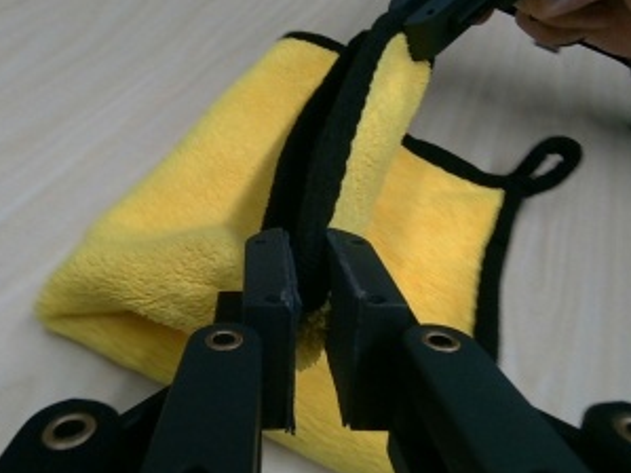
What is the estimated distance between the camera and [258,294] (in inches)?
3.04

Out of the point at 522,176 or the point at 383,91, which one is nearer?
the point at 383,91

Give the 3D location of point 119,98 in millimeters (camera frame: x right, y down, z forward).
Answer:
(-106, -74, 236)

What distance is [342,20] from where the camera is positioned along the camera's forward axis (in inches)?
13.94

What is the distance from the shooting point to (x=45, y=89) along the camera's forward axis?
0.738ft

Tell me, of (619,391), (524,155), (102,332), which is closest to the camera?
(102,332)

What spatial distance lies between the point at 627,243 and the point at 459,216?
0.104m

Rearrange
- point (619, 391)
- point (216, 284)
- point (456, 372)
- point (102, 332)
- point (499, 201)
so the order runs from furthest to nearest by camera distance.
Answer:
point (499, 201) > point (619, 391) > point (102, 332) > point (216, 284) > point (456, 372)

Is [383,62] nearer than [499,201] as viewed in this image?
Yes

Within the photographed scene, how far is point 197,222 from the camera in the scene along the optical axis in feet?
0.615

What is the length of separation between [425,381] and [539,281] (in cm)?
20.1

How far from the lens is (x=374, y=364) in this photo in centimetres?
7.4

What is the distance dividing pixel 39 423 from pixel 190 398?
0.019m

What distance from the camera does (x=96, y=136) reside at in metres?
0.215

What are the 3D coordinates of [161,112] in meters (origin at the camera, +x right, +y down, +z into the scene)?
(-0.083, -0.066, 0.238)

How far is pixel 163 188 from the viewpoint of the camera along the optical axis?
0.195 metres

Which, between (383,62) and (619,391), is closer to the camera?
(383,62)

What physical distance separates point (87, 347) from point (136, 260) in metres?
0.041

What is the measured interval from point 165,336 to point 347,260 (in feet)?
0.316

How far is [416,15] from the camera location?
20.5cm

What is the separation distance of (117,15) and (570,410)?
1.066 feet

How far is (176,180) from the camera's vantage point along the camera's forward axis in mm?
200

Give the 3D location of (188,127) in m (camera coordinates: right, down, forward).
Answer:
(-0.067, -0.057, 0.236)
